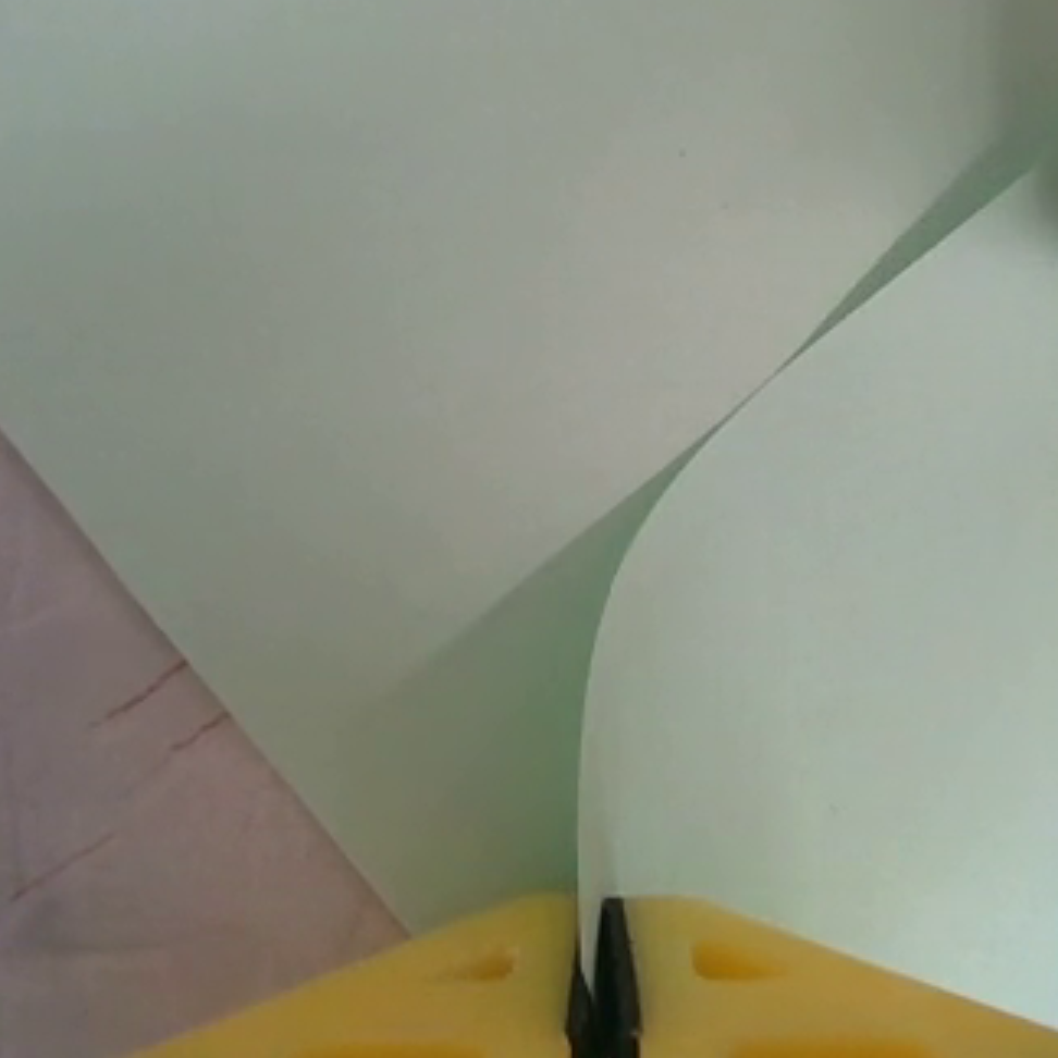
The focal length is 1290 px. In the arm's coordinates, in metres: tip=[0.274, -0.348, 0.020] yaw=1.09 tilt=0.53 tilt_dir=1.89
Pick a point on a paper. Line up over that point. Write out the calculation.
Paper: at (360, 109)
Where the gripper would land: (591, 946)
Error right in the picture ≈ -0.016 m
Error up in the picture ≈ 0.059 m
Picture right, in the arm's axes = (cos(yaw), sin(yaw)) = (cos(1.09), sin(1.09)) = (0.462, 0.887)
Picture up, in the arm's axes = (-sin(yaw), cos(yaw)) = (-0.887, 0.462)
Move = error right * picture right + error up * picture up = -0.016 * (0.462, 0.887) + 0.059 * (-0.887, 0.462) = (-0.060, 0.013) m
Target = tip + move = (0.274, -0.348) + (-0.060, 0.013) = (0.214, -0.335) m
Length of the move = sqrt((-0.060)^2 + 0.013^2) = 0.061 m
Already lined up (within 0.02 m)? 0.061 >= 0.02, so no
